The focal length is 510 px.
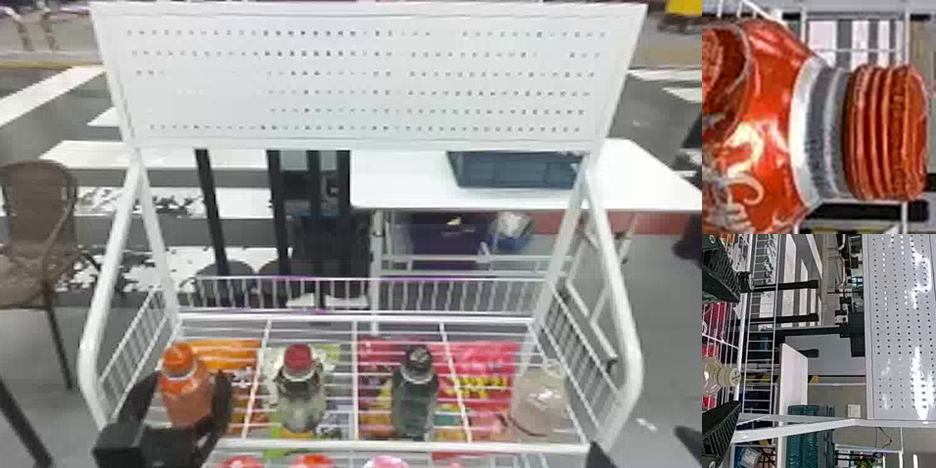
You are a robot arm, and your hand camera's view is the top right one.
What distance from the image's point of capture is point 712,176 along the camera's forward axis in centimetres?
12.5

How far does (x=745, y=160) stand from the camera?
4.96 inches

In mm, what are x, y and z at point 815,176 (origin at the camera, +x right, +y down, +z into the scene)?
(0, 15, 133)

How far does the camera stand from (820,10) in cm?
37.4

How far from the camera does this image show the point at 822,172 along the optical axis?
13.2 centimetres

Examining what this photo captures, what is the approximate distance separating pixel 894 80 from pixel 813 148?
1.06 inches

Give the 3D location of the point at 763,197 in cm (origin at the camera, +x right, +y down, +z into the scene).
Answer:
(-1.3, 2.0, 13.0)

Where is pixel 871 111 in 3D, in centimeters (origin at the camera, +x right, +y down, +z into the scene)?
(1.3, -0.1, 12.7)

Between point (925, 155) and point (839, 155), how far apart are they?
26 mm

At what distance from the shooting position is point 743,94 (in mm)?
128

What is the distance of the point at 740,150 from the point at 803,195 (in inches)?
0.85

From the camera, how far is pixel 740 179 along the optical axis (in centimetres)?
12.7

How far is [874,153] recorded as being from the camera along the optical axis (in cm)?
12.7

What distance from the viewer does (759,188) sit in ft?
0.42

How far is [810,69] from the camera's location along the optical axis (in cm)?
13.7
